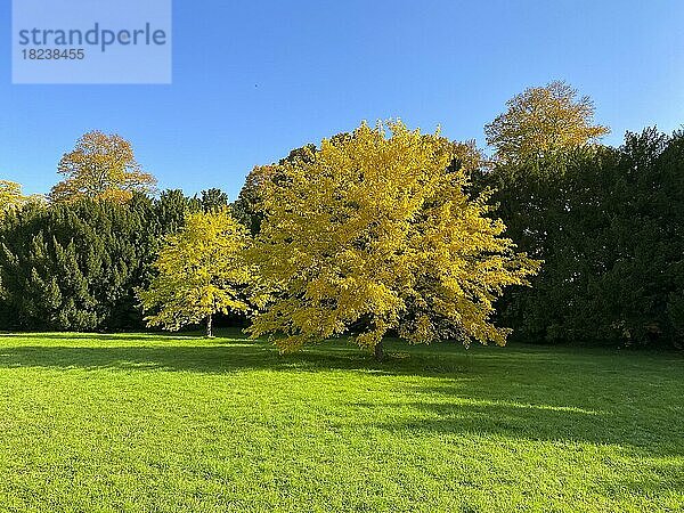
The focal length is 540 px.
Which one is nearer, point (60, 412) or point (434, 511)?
point (434, 511)

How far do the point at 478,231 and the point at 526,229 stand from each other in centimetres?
868

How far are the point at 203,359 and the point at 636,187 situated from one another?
13.6 m

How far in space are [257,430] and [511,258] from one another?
30.3 feet

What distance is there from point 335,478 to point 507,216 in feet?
54.1

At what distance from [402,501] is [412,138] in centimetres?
873

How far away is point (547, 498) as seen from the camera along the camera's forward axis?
4129mm

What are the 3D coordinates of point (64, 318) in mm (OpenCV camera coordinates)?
(-11801, 2641, 22938)

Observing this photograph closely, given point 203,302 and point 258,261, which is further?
point 203,302

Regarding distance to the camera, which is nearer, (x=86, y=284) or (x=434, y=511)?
(x=434, y=511)

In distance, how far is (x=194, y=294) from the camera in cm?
1853

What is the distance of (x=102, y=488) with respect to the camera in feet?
14.0

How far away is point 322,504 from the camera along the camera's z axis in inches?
157

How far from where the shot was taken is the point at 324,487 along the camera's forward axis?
169 inches

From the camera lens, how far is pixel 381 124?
11.7 metres

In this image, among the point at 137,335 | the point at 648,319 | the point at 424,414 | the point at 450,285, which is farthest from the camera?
the point at 137,335

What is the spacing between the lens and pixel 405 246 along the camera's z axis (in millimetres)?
10477

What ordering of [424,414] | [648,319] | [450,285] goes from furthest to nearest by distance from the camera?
[648,319] → [450,285] → [424,414]

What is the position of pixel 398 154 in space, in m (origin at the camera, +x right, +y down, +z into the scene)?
(1.18, -2.13, 11.27)

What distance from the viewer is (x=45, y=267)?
2319 cm

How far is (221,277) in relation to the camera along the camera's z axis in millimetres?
18859

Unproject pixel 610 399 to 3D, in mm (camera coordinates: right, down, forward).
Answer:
(3989, 2126, 8016)

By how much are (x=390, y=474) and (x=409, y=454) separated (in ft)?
1.99
